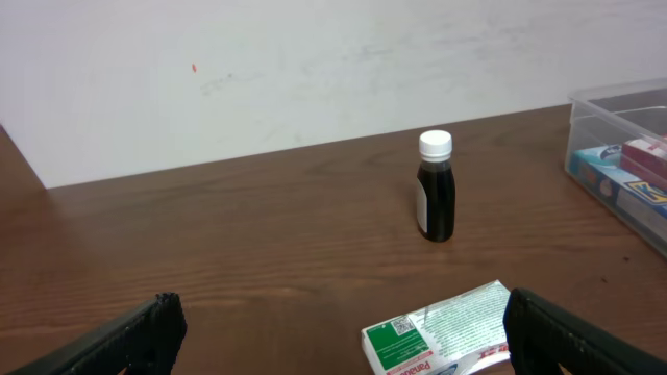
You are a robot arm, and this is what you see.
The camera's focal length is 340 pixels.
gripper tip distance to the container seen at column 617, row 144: 37.7 cm
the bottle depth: 32.9 cm
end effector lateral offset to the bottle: 9.8 cm to the right
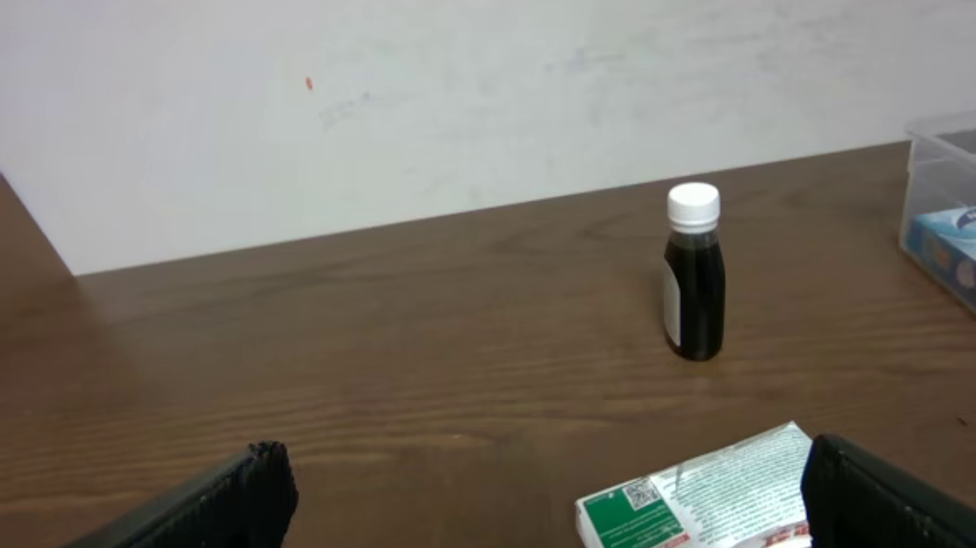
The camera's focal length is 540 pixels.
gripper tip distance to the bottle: 25.6 cm
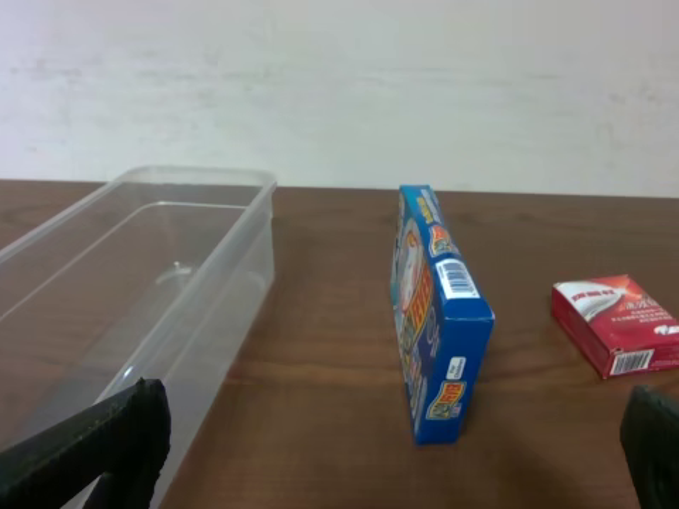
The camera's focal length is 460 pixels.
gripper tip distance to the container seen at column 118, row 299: 35.8 cm
